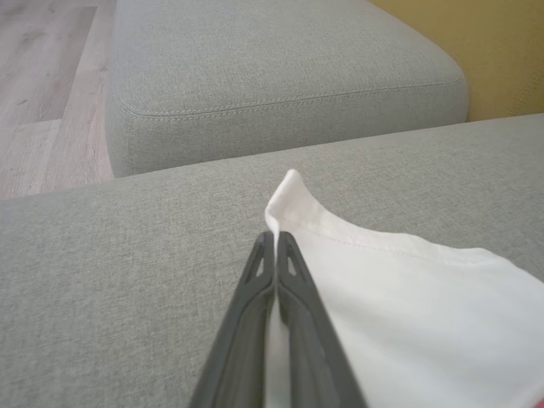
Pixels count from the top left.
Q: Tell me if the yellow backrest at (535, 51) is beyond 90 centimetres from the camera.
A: No
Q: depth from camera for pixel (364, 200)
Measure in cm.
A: 18.3 centimetres
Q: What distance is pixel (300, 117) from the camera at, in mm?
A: 362 millimetres
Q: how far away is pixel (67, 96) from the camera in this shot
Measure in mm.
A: 965 millimetres
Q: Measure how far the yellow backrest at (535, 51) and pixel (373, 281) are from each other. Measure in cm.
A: 50.5 centimetres
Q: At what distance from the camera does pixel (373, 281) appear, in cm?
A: 13.5 centimetres
